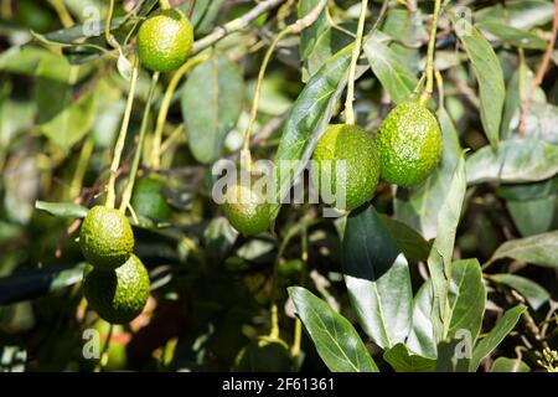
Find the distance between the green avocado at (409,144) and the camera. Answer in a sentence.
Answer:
Seen from the camera, the green avocado at (409,144) lies at a depth of 1.26 meters.
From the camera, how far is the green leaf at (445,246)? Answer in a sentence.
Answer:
The estimated depth of the green leaf at (445,246) from the camera is 1.26 meters.
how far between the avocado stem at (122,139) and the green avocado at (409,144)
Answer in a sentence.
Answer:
In the real scene, the avocado stem at (122,139) and the green avocado at (409,144) are separated by 0.28 meters, point to point.
